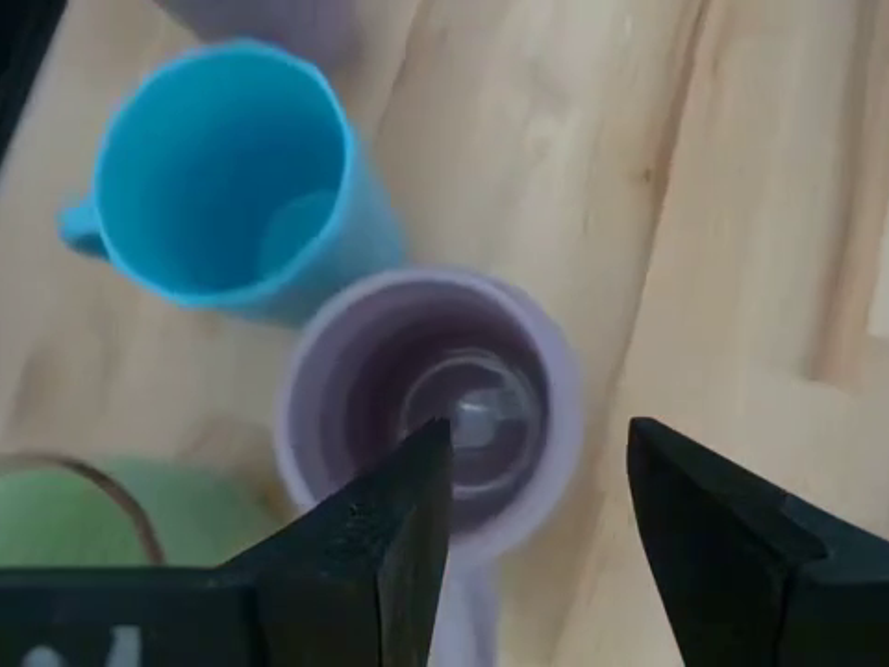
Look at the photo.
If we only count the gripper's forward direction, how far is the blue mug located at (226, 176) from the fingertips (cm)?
14.3 centimetres in the pointing direction.
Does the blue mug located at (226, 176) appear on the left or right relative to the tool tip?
For the blue mug located at (226, 176), it's left.
